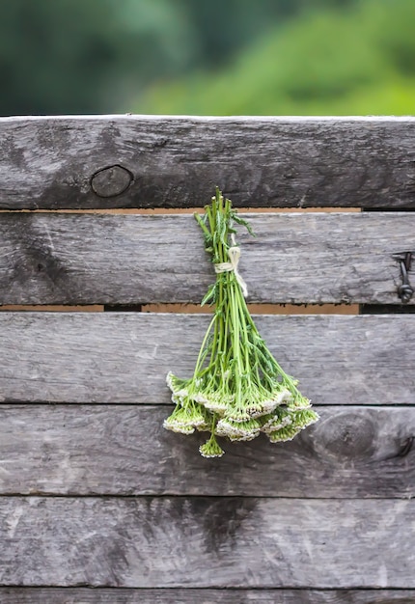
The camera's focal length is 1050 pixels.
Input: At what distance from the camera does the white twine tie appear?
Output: 1.19 m
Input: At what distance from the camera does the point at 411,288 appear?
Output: 1.22 m
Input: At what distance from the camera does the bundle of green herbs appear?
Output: 1.15 m
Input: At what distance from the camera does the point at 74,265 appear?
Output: 1.22 m
